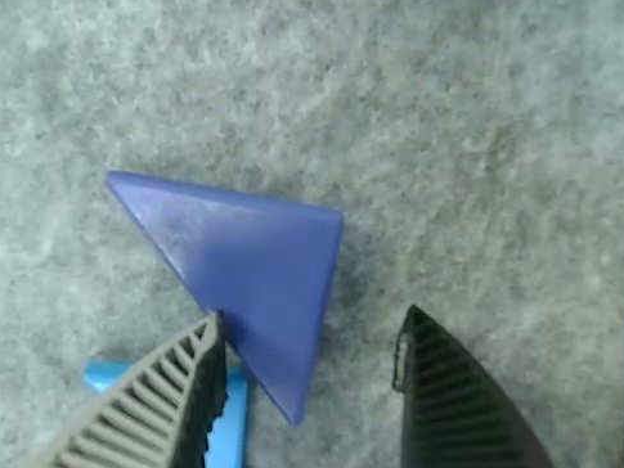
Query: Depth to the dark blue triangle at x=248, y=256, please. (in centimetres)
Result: The camera is 10cm from the dark blue triangle at x=248, y=256.
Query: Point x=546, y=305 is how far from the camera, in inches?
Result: 5in.
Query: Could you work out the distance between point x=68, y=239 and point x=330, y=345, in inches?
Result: Somewhere around 2in.
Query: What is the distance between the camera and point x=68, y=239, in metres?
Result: 0.11m or so.
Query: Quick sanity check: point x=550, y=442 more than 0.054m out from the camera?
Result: yes
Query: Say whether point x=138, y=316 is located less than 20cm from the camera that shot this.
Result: yes
